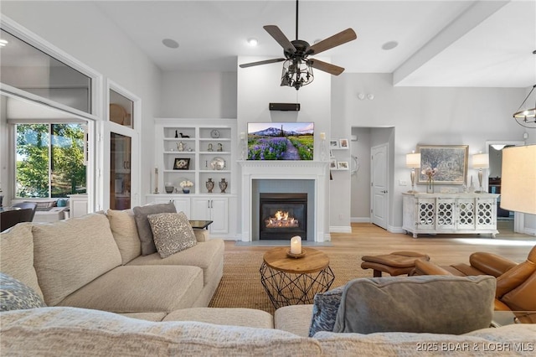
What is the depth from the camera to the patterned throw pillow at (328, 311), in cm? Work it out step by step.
Opposite edges: (344, 286), (309, 336)
True size parallel to the image plane ≈ 22.3 cm
Apparent size = √((344 − 309)² + (336 − 286)²) = 61 px
Focal length ≈ 230 px
Distance from the camera = focal length × true size ÷ apparent size = 230 × 22.3 ÷ 61 = 84.1 cm
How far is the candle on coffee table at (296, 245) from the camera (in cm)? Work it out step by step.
Opposite edges: (296, 235), (296, 254)
True size parallel to the image plane ≈ 17.8 cm
Apparent size = 254 − 235 = 19 px
Distance from the camera = focal length × true size ÷ apparent size = 230 × 17.8 ÷ 19 = 215.5 cm
